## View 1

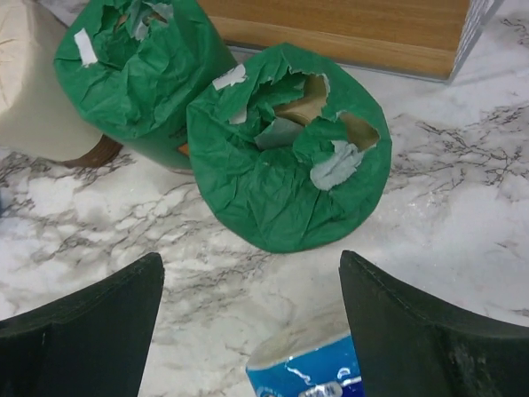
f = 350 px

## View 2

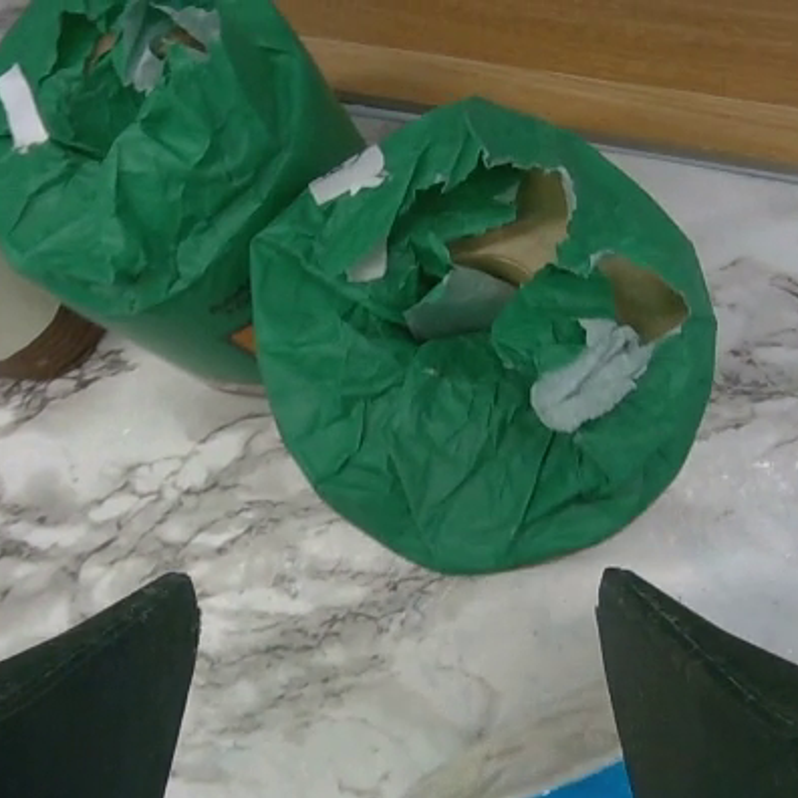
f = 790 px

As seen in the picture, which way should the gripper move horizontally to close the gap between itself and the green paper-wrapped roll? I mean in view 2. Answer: left
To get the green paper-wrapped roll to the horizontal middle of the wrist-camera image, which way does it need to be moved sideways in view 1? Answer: right
